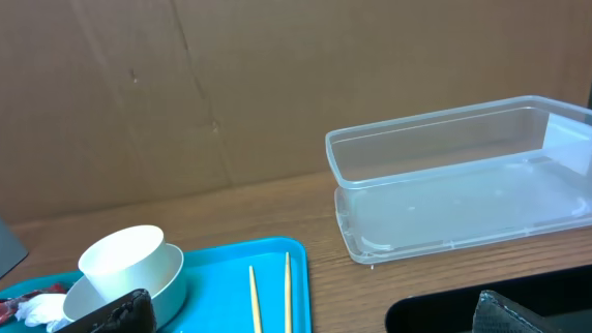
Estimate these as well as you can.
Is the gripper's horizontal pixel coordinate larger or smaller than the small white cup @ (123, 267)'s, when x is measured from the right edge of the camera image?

smaller

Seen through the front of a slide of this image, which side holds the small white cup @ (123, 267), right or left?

left

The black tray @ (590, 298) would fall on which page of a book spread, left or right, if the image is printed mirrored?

left

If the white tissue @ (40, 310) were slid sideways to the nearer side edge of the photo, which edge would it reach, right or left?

left

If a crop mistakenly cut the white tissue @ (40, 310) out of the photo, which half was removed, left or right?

left

